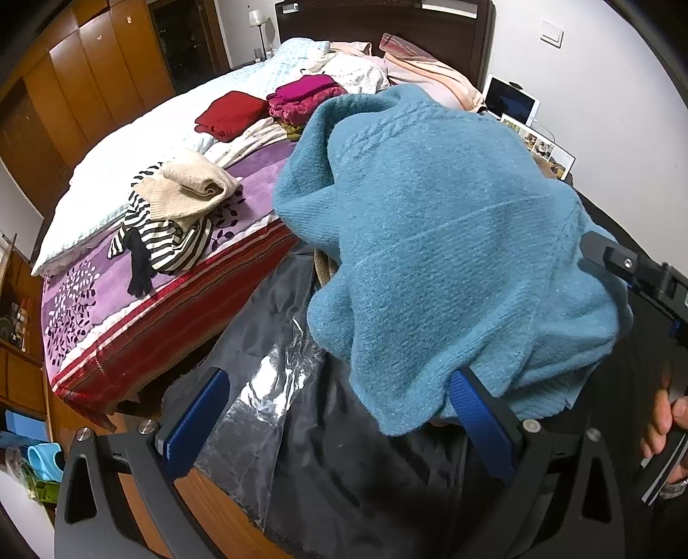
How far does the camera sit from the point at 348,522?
16.3 cm

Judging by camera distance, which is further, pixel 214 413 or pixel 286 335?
pixel 286 335

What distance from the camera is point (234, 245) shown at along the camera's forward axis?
64.6 centimetres

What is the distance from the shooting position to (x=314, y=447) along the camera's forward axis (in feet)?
0.653

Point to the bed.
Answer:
[129,142]

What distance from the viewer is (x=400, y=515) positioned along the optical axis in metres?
0.163

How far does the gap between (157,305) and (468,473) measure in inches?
29.64

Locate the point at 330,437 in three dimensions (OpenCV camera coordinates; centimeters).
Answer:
(-0.7, 12.1, 20.3)

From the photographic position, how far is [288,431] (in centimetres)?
20.7

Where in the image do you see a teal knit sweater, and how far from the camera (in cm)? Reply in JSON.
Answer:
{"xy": [451, 240], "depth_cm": 11.8}

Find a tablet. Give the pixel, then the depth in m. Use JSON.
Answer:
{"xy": [512, 100], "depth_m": 0.559}

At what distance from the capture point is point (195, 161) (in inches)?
22.92

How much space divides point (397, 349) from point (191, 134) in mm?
1042

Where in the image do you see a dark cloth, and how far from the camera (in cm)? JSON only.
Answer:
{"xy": [345, 473], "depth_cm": 18.7}

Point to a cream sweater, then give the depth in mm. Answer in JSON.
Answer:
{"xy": [188, 185], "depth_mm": 566}

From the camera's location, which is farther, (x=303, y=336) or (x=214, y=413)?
(x=303, y=336)

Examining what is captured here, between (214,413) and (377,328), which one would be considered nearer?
(214,413)

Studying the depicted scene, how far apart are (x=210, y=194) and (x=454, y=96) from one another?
2.852 ft

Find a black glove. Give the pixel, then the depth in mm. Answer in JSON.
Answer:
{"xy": [140, 265], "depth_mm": 568}

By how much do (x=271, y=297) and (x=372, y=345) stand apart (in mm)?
171

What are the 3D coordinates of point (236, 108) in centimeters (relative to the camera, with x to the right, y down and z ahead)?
(-37.2, -68.1, 73.8)

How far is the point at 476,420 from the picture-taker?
8.2 cm

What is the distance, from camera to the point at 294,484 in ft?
0.599
